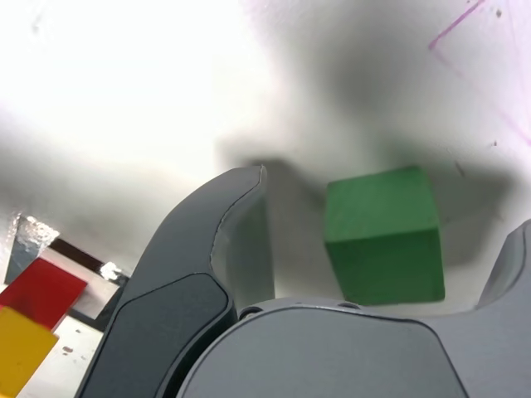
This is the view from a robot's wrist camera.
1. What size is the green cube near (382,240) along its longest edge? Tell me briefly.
Maybe 5.3 centimetres.
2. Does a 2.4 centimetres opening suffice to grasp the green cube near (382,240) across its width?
Nope
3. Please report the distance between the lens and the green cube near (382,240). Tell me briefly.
Maybe 11.4 centimetres.
